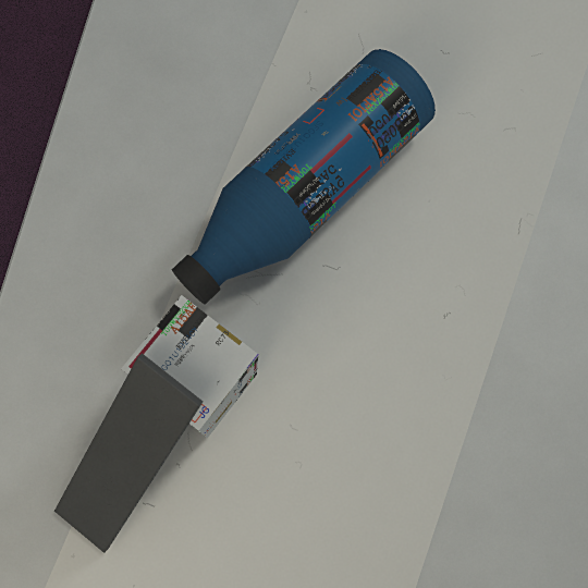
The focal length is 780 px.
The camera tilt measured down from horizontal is 77°.
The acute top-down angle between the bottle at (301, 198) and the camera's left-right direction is 45°.
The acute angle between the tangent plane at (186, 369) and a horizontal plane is 0°.
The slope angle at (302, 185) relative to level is 18°.
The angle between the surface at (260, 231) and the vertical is 56°.
